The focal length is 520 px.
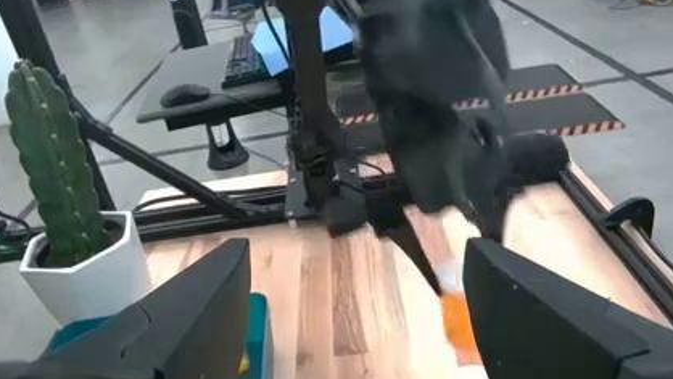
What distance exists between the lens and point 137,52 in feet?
15.509

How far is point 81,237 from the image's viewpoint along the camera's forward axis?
1.983ft

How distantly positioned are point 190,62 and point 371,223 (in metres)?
1.400

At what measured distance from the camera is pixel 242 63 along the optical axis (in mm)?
1430

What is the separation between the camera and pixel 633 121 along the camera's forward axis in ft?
9.544

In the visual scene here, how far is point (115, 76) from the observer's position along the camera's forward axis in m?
4.234

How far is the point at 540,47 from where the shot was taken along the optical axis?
4219mm

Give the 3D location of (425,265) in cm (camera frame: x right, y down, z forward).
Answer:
(7.0, 6.0, 42.1)

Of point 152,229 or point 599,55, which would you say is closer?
point 152,229

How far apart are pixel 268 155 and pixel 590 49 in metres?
2.663

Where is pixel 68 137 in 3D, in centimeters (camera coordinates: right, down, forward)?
(-30.8, -5.9, 57.8)

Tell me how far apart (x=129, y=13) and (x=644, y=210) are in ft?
18.602

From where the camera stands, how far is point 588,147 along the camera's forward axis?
2.743 meters

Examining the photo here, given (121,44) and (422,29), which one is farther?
(121,44)

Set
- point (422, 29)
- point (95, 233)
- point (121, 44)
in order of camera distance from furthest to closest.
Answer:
point (121, 44), point (95, 233), point (422, 29)

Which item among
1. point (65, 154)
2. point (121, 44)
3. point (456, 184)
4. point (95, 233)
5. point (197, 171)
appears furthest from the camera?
point (121, 44)

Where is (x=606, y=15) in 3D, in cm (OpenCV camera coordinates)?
(236.9, -153.7, 465.7)

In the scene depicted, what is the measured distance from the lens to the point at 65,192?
0.579m

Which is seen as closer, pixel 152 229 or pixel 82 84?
pixel 152 229

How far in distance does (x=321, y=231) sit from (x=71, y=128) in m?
0.396

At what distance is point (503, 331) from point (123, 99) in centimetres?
407.5

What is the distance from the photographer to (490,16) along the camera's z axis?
1.039 feet

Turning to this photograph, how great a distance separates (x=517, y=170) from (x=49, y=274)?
1.676 feet
